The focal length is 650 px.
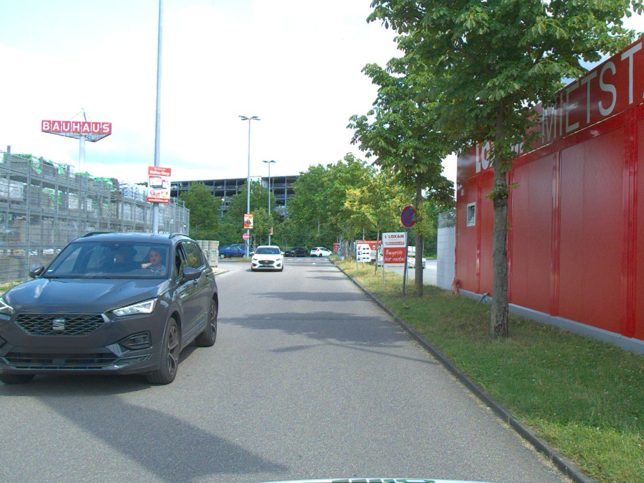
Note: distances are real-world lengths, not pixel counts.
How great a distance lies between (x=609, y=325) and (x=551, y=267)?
2246 mm

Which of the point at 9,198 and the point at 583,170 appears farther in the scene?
the point at 9,198

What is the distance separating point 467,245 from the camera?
53.4ft

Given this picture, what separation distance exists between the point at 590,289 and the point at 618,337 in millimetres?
1061

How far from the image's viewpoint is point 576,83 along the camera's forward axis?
960 centimetres

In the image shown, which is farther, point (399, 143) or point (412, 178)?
point (412, 178)

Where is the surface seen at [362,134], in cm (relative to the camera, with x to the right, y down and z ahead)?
(106, -263, 1667)

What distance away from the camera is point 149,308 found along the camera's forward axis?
7178 millimetres

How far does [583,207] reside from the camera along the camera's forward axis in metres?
9.32

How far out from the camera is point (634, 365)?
266 inches

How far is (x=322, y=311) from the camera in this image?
1533cm

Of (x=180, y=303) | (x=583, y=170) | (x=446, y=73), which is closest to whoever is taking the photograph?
(x=180, y=303)

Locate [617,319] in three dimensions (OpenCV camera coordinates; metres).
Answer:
(3.79, 0.96, 8.20)

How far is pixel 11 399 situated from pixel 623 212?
727 centimetres

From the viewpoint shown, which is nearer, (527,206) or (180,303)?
(180,303)

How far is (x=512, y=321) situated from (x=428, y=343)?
185 centimetres

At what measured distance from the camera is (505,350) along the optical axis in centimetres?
835

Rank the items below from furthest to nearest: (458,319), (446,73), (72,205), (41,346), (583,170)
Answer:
(72,205) > (458,319) > (446,73) > (583,170) > (41,346)

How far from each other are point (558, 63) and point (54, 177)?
23.5 metres

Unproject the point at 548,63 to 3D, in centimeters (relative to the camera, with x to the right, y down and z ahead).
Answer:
(291, -218, 823)

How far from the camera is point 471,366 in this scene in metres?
7.59

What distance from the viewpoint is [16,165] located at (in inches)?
982

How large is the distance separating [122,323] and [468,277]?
10942mm
